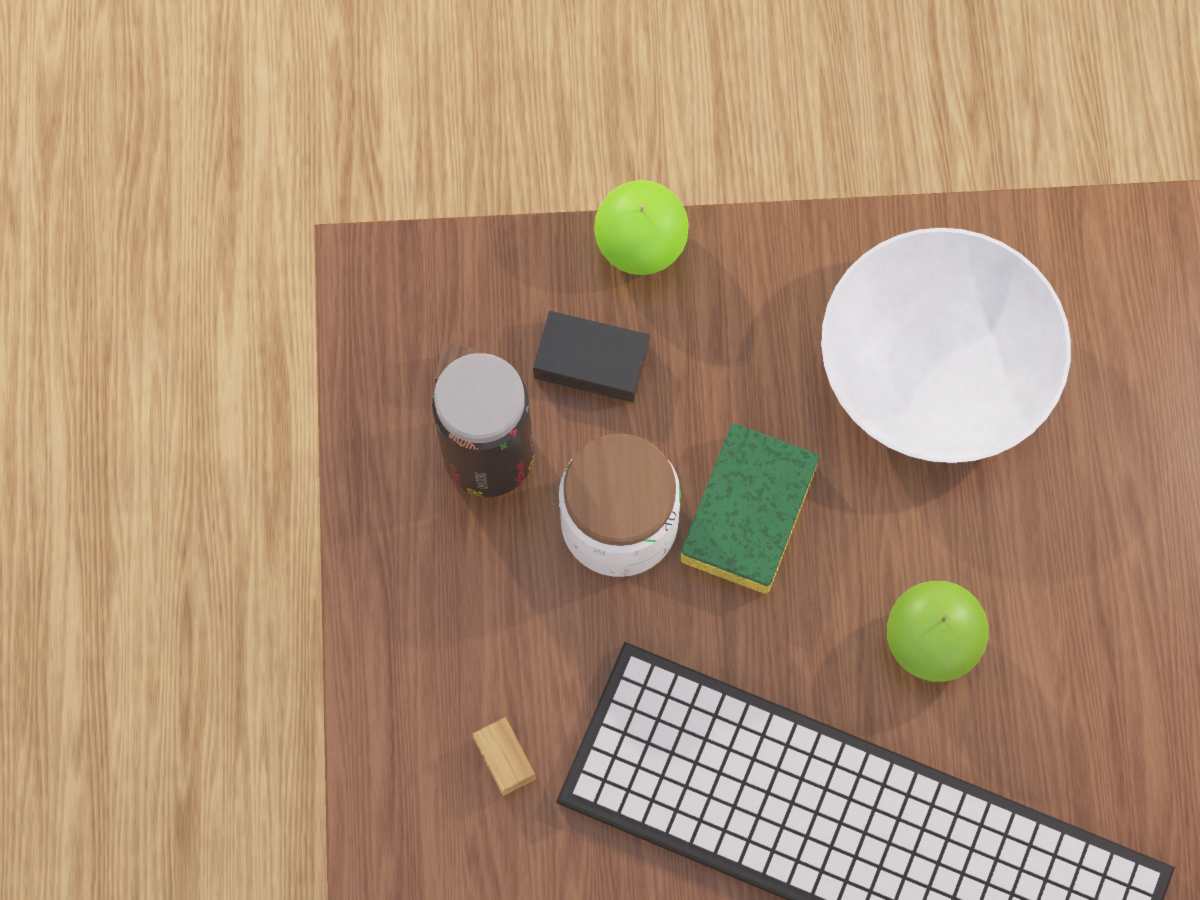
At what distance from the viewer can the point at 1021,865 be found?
183.9cm

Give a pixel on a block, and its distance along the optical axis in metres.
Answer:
(591,356), 1.946 metres

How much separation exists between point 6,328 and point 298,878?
26.90 inches

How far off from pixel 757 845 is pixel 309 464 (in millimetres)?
991

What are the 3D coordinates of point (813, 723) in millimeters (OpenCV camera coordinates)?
(158, 202, 1871)

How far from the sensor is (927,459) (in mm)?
1888

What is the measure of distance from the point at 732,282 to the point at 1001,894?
0.515 metres

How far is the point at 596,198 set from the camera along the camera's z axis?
109.71 inches

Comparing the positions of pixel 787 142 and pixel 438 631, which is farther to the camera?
pixel 787 142

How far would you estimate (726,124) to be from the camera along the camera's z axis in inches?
110.71

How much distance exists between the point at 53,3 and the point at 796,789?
1469mm

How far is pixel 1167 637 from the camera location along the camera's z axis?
1903 millimetres

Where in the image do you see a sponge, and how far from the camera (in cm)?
[749,508], 190.4 cm

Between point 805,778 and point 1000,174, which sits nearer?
point 805,778

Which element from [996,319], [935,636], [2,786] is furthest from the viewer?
[2,786]

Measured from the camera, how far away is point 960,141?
2804mm

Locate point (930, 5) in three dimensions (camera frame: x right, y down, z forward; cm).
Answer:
(37.3, -50.1, 285.4)

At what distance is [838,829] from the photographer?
6.062 feet

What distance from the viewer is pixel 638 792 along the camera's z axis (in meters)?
1.854
